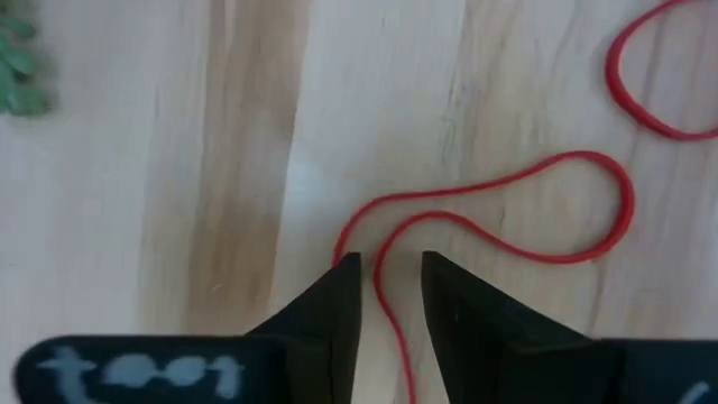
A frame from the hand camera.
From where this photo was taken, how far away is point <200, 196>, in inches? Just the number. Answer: 4.3
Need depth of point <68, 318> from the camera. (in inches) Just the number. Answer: 4.6
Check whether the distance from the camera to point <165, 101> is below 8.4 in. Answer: yes
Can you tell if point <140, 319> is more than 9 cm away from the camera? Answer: yes
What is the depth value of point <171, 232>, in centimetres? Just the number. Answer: 11.2
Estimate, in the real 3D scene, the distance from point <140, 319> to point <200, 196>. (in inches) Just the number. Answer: 1.8
